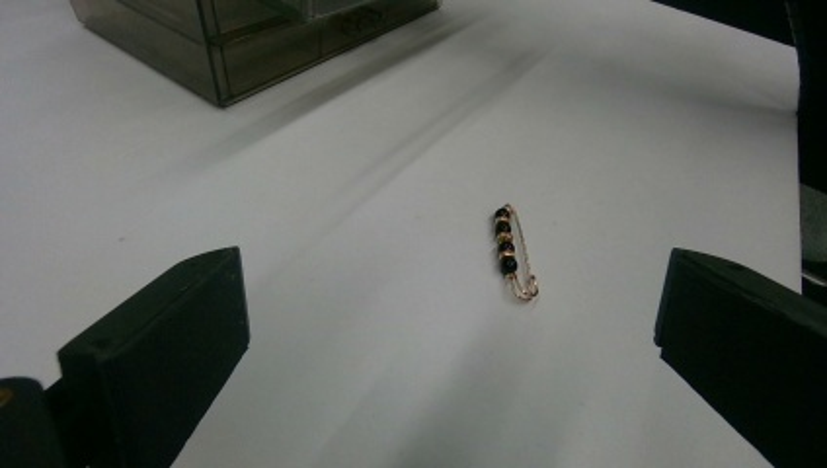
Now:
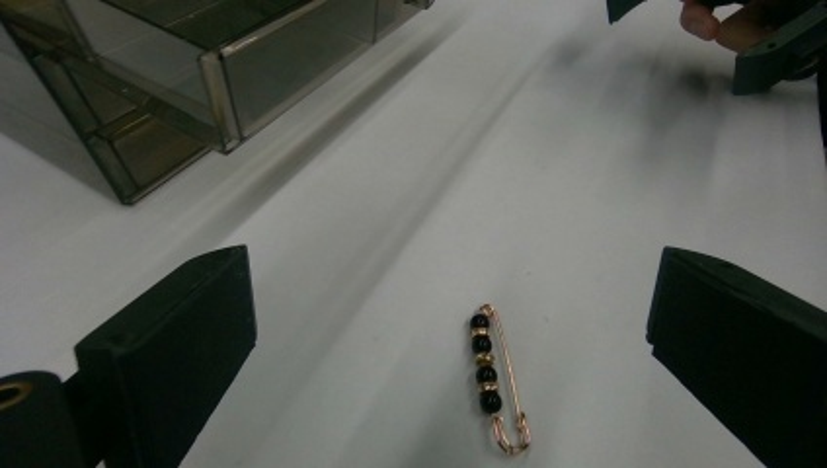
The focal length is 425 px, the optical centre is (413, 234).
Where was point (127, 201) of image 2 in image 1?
[222, 104]
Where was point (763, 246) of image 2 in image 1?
[736, 198]
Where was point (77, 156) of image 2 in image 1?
[190, 61]
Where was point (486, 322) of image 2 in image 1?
[508, 214]
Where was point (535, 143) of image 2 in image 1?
[552, 106]
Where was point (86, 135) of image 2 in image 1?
[209, 39]
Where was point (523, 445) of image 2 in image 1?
[533, 293]
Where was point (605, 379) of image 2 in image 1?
[599, 265]
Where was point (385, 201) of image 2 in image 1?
[427, 130]
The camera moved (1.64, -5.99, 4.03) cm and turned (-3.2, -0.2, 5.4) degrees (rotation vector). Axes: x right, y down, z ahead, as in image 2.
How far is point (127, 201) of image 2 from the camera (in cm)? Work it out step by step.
In image 1: (222, 104)
Lens distortion: small
Without the rotation = (222, 104) rotated by (3.2, 0.2, -5.4) degrees = (208, 97)
Parallax in y = 97 - 201 = -104 px
Pixels from centre = 97 - 234 = -137 px
Depth = (focal length * move down - pixels from centre * move ahead) / parallax = (425 * (-5.99) - (-137) * 4.03) / (-104) = (-2545.75 - (-552.11)) / (-104) = -1993.64 / (-104) = 19.2 cm
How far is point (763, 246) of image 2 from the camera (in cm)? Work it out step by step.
In image 1: (736, 198)
Lens distortion: small
Without the rotation = (736, 198) rotated by (3.2, 0.2, -5.4) degrees = (735, 143)
Parallax in y = 143 - 246 = -103 px
Pixels from centre = 143 - 234 = -91 px
Depth = (focal length * move down - pixels from centre * move ahead) / parallax = (425 * (-5.99) - (-91) * 4.03) / (-103) = (-2545.75 - (-366.73)) / (-103) = -2179.02 / (-103) = 21.2 cm
